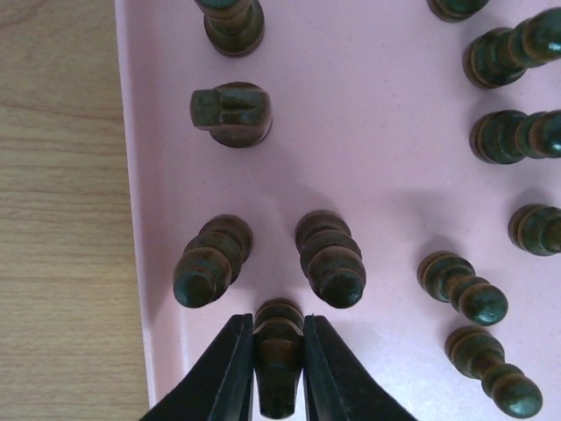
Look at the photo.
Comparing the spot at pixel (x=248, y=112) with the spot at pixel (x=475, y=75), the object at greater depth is the spot at pixel (x=475, y=75).
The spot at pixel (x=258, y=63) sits 10 centimeters from the camera.
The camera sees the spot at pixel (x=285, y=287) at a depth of 11 centimeters.
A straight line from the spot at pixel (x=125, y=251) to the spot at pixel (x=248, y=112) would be 7 centimeters long.
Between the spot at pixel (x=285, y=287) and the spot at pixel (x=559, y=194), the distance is 9 centimeters.
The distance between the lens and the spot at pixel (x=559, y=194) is 11 centimeters.
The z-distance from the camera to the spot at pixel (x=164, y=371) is 11 centimeters.
